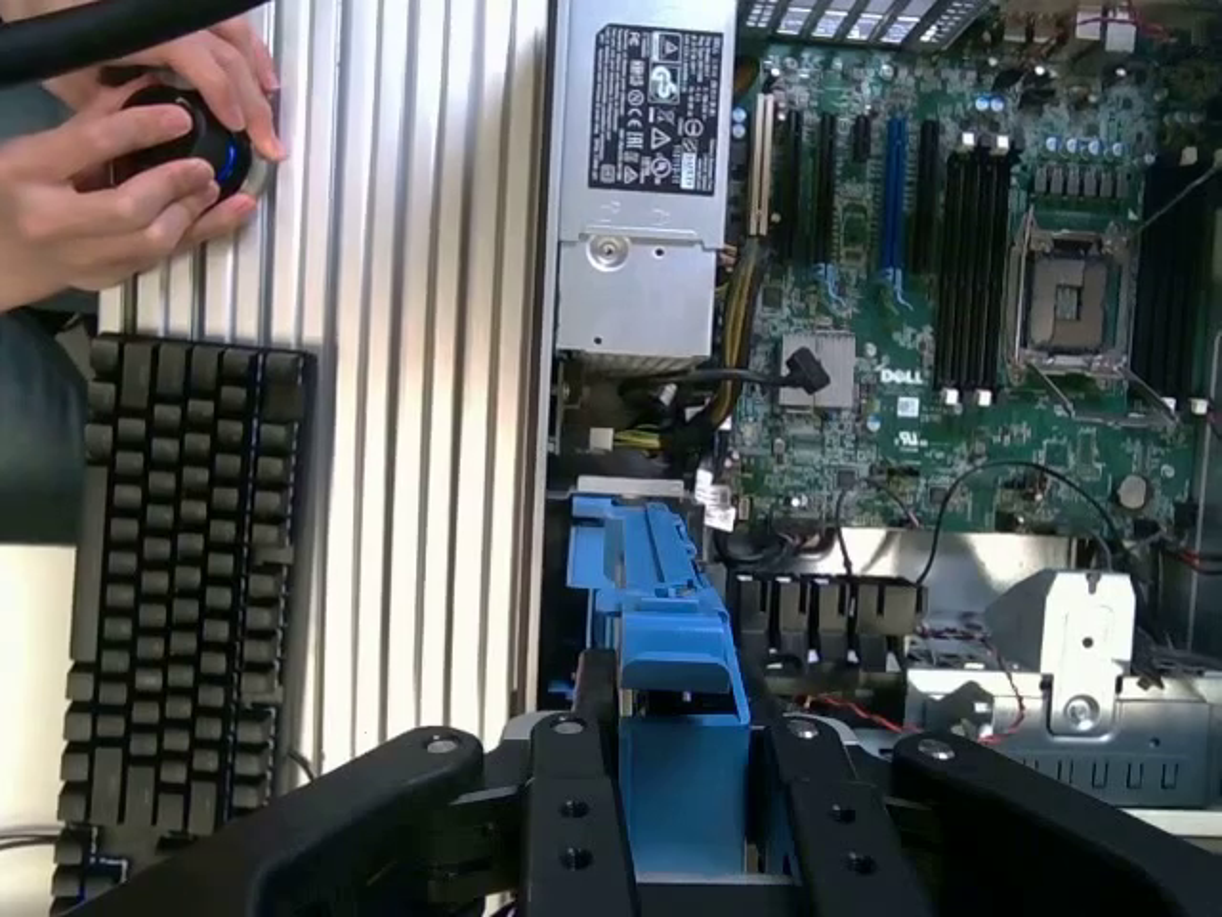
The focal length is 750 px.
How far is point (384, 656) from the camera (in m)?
0.481
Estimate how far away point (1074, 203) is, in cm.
45.6
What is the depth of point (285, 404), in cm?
44.4
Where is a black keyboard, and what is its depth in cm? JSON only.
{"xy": [193, 438], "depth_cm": 43.2}
